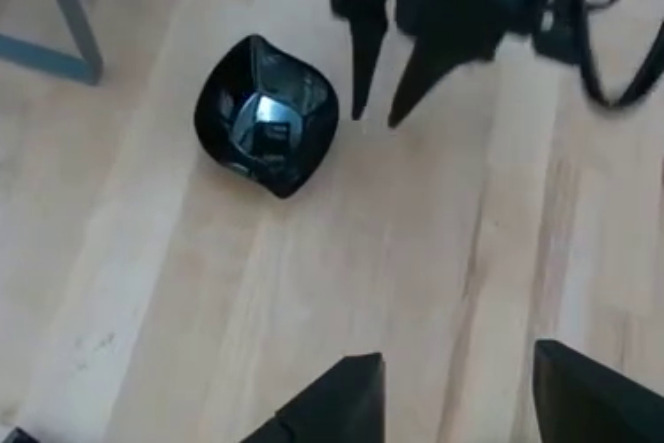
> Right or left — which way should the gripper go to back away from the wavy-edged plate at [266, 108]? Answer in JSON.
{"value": "right"}
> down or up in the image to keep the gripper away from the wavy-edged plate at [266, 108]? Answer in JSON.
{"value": "down"}
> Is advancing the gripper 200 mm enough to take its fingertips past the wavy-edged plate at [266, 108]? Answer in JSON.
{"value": false}
